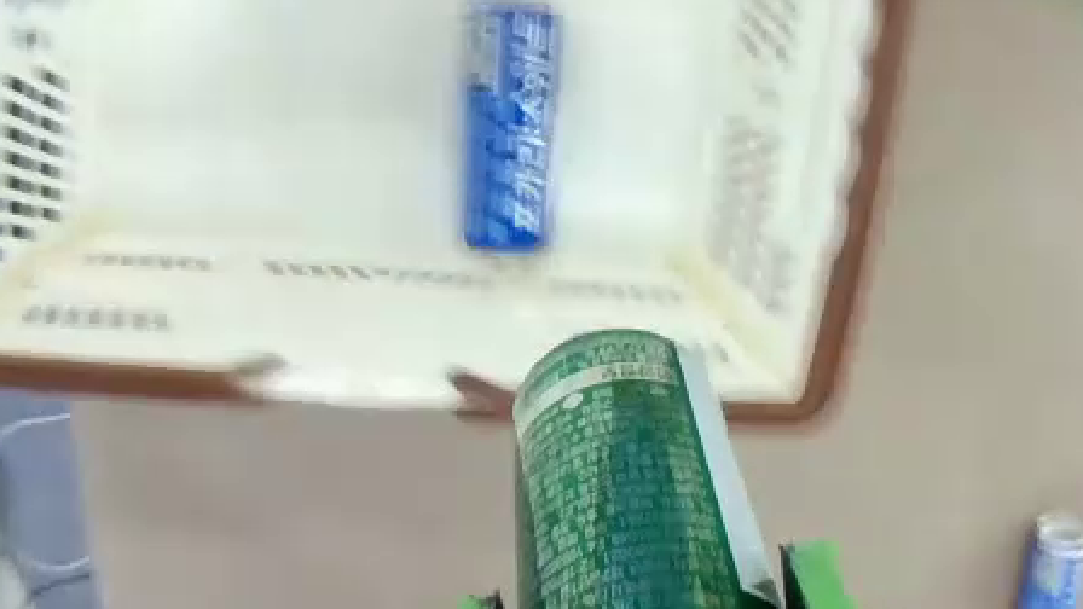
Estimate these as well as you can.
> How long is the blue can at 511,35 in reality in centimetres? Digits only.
13.2
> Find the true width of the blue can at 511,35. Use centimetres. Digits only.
4.5
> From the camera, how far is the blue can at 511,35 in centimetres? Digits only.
41.9
